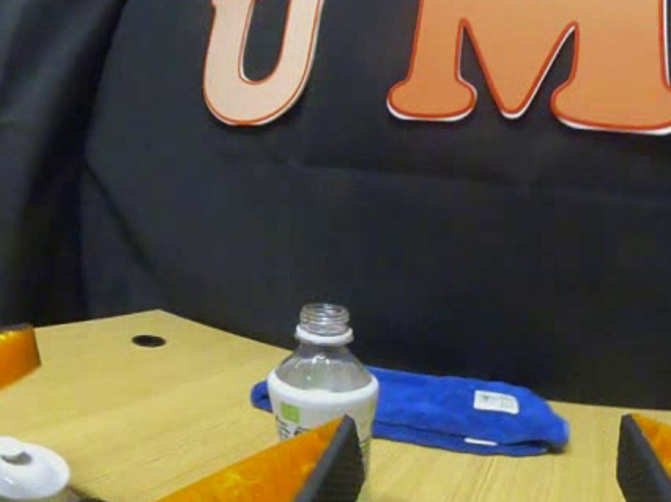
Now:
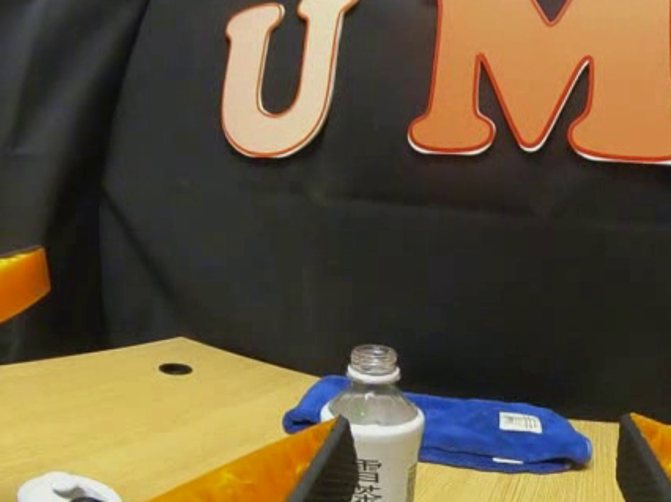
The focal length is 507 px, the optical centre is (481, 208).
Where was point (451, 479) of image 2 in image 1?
[418, 459]
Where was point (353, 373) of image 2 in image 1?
[302, 334]
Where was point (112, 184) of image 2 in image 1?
[94, 156]
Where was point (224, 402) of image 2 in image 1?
[195, 373]
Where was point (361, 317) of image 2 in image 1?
[335, 287]
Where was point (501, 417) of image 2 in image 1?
[476, 396]
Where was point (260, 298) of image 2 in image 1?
[235, 269]
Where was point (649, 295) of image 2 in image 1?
[632, 270]
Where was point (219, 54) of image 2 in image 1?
[204, 22]
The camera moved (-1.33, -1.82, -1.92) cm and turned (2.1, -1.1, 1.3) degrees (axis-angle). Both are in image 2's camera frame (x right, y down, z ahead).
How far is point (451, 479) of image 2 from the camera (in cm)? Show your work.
Match in image 1: (418, 459)
Lens distortion: too large to triangulate
Estimated depth ≈ 43.8 cm
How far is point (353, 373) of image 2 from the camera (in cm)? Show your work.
Match in image 1: (302, 334)
Lens distortion: too large to triangulate
Estimated depth ≈ 24.7 cm
